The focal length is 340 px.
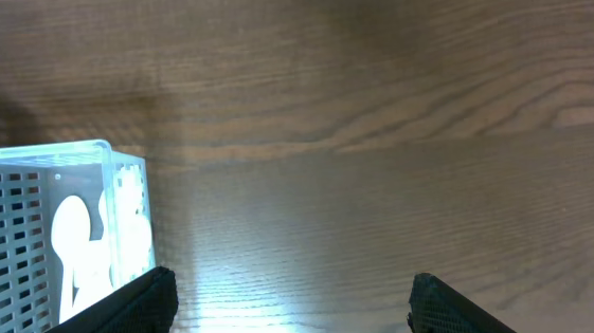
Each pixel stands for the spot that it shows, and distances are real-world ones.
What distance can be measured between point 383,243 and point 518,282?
0.471 ft

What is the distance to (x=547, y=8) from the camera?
0.35 meters

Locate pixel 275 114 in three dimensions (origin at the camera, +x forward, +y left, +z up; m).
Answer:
(0.347, 0.022, 0.052)

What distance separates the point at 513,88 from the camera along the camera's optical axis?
0.35m

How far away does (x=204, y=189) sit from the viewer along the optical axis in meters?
0.35

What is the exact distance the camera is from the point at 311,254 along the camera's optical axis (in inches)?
13.65

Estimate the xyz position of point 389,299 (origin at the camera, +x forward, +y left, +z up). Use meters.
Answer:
(0.347, -0.093, -0.135)

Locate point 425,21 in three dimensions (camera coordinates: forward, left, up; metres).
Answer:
(0.349, -0.129, 0.146)

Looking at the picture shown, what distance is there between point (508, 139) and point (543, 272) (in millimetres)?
141

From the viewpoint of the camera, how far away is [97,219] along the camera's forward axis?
0.34 metres

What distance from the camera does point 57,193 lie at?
0.34 metres

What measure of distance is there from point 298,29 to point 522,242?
0.31m

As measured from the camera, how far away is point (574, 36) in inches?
13.81

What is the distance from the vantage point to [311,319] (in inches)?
13.64

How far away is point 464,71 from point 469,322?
1.111 ft

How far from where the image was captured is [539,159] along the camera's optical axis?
0.35 metres

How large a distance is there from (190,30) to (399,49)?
212 mm

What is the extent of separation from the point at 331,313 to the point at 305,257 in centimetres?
6.3
